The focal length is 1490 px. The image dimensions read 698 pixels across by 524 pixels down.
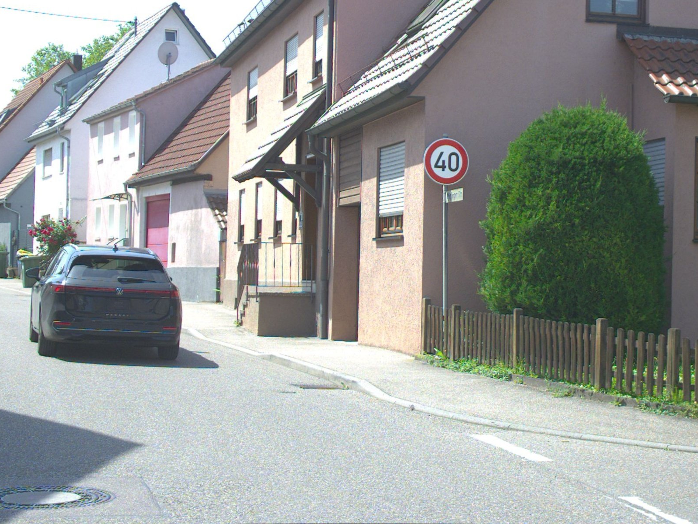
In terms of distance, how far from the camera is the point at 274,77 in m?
31.8

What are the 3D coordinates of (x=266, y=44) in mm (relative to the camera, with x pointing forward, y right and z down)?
(32387, -1791, -4673)

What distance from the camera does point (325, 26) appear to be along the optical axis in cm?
2642

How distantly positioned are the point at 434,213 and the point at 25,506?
1146cm

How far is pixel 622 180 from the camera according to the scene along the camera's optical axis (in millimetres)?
17546

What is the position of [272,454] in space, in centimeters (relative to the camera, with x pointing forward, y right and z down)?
(1123, -57, 144)

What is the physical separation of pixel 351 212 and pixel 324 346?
2.85 m

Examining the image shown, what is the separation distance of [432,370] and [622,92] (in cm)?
475

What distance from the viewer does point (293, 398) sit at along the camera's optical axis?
1548cm

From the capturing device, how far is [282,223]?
30.4m

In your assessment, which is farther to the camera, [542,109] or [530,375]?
[542,109]

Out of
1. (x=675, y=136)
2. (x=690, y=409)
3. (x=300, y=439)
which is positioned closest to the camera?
(x=300, y=439)

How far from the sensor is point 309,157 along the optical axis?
27.2 m

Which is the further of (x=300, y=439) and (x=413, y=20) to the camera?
(x=413, y=20)

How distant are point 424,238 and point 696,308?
365 cm

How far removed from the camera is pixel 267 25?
110 feet

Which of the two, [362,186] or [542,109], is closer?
[542,109]

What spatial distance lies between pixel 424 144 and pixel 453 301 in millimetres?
2085

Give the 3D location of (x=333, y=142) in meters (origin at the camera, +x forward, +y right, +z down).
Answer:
(25.15, -0.26, -2.00)

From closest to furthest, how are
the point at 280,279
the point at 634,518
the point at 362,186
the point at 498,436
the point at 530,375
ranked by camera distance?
the point at 634,518
the point at 498,436
the point at 530,375
the point at 362,186
the point at 280,279

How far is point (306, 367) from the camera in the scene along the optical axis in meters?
19.1

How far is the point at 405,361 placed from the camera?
19.4 m

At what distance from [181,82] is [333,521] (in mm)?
45275
